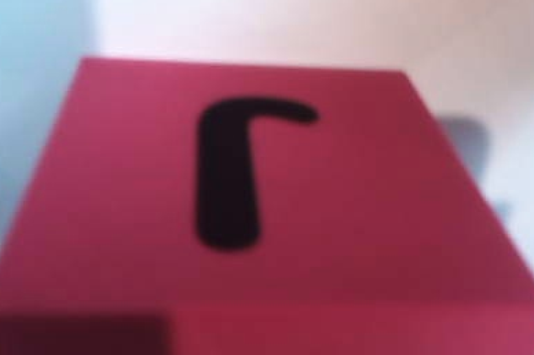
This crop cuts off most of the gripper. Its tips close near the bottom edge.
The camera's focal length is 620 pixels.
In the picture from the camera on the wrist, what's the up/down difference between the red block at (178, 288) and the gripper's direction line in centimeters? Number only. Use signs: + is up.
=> +3.9
